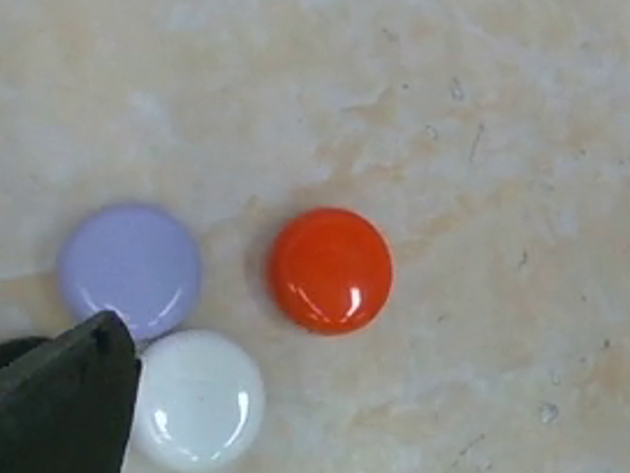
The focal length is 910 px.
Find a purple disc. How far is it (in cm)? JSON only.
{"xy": [128, 263], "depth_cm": 31.1}
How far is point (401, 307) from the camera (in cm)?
36.9
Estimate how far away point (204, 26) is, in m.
0.366
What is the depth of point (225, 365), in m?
0.316
